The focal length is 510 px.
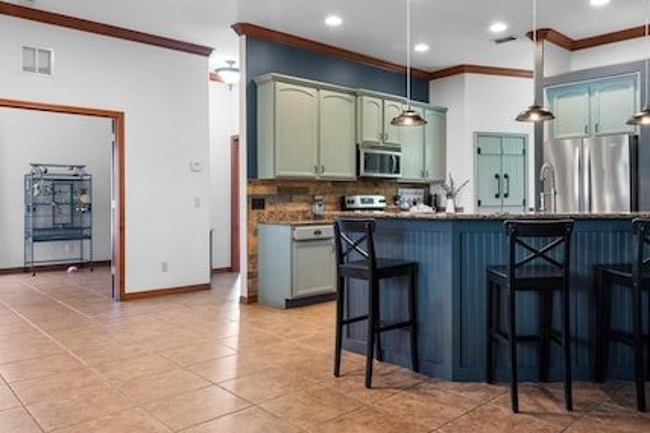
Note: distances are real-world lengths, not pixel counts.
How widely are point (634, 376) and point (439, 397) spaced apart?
1283 mm

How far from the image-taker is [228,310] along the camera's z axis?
5.43 meters

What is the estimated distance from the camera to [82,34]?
18.7ft

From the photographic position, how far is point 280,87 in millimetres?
5650

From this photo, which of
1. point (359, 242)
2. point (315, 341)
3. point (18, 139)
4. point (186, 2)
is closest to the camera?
point (359, 242)

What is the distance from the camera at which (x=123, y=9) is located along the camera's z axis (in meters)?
5.29

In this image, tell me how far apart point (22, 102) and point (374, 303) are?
429 centimetres

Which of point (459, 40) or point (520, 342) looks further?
point (459, 40)

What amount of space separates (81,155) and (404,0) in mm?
6609

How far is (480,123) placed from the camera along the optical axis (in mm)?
7252

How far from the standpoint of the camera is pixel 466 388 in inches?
121

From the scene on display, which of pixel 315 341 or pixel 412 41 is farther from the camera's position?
pixel 412 41

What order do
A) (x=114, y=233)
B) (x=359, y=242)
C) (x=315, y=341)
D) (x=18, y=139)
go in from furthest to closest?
(x=18, y=139)
(x=114, y=233)
(x=315, y=341)
(x=359, y=242)

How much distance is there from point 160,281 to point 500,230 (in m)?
4.40

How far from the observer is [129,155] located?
237 inches

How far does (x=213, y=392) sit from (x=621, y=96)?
192 inches

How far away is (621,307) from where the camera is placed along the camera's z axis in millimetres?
3095

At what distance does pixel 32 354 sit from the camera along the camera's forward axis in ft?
13.3

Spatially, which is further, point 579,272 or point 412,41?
point 412,41

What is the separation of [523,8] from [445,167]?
288 centimetres

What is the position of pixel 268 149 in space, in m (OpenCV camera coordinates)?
(-0.61, -0.75, 5.72)

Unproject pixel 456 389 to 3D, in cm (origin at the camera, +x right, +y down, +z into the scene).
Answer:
(80, 104, 306)

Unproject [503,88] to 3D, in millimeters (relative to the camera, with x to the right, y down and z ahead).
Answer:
(2666, -1902, 7339)
